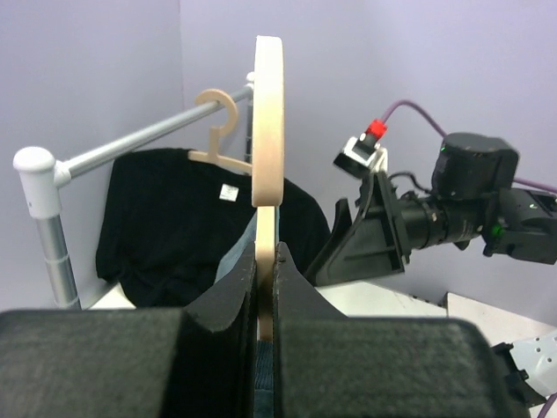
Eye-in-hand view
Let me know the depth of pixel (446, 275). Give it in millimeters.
~810 millimeters

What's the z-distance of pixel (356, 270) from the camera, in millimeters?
~317 millimeters

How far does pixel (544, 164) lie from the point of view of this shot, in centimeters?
~63.3 centimeters

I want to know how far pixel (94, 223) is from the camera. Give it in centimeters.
~69.6 centimeters

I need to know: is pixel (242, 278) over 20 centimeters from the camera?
no

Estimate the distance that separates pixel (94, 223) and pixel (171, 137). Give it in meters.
~0.284 meters

